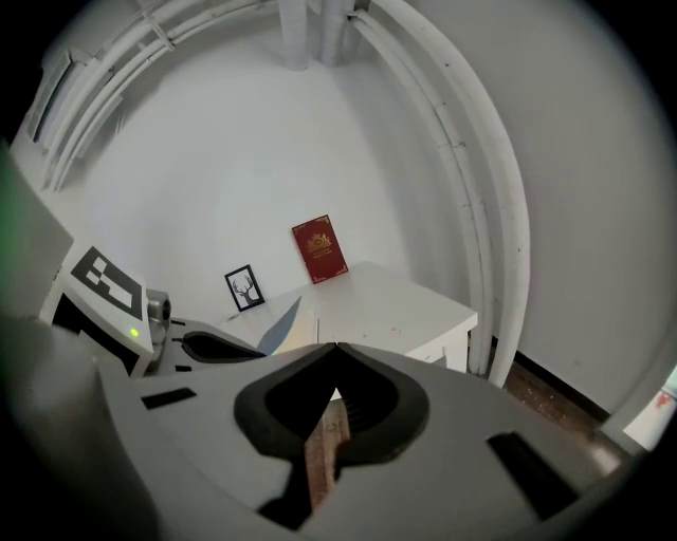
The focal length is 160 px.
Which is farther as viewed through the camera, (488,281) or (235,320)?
(235,320)

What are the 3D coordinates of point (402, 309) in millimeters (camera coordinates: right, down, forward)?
(119, 77, 283)

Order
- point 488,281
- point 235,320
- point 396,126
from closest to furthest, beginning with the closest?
point 488,281, point 235,320, point 396,126

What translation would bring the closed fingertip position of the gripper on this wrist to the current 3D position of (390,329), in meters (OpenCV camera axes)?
(0.091, 0.046, 0.137)

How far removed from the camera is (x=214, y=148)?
1.932 feet

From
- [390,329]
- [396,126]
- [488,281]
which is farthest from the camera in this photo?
[396,126]

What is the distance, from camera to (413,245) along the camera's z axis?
0.785 meters

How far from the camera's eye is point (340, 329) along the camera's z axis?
11.84 inches

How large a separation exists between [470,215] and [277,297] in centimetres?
86.2

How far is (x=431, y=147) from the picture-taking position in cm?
69.8

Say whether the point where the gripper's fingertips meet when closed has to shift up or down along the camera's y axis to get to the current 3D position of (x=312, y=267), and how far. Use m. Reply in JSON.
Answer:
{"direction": "up", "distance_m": 0.053}

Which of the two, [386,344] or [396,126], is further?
[396,126]

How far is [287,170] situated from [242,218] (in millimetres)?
308

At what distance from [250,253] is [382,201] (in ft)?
2.255

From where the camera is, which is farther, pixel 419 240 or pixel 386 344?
pixel 419 240

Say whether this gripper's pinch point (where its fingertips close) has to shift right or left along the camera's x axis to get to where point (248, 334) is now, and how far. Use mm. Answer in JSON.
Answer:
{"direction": "left", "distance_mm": 269}

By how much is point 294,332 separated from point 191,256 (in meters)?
0.772

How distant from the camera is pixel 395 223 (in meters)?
0.759

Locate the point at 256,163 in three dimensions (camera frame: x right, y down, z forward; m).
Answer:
(-0.397, -0.504, 0.640)

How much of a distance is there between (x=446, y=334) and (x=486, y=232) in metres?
0.462

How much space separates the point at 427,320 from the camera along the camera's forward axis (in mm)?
224

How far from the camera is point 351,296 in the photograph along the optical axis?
0.437 meters

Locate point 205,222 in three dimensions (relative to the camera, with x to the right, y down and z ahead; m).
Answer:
(-0.671, -0.229, 0.653)

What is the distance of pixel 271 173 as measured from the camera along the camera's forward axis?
0.660m

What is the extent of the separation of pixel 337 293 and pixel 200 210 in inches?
31.71

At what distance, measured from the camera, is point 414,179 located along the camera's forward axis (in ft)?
2.393

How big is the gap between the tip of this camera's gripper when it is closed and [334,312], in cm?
28.0
